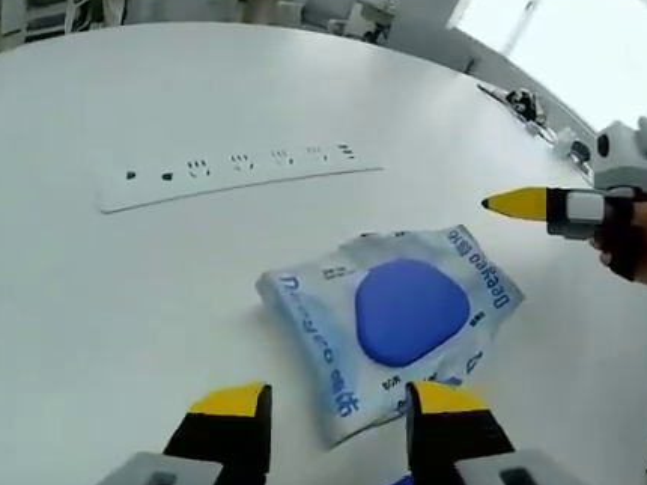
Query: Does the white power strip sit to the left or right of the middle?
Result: Left
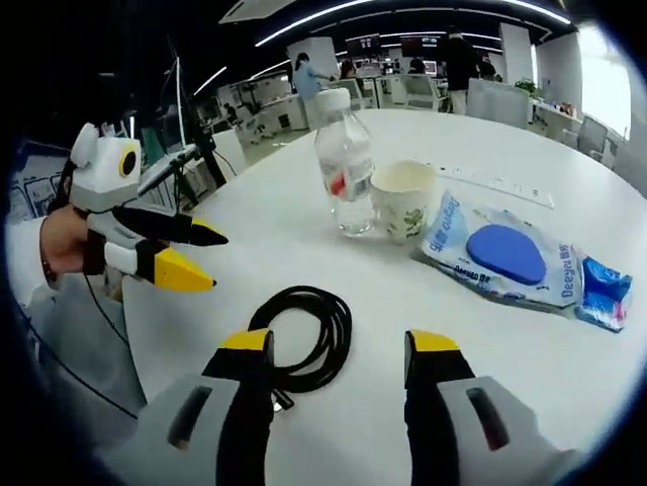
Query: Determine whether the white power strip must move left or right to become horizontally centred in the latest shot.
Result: Left
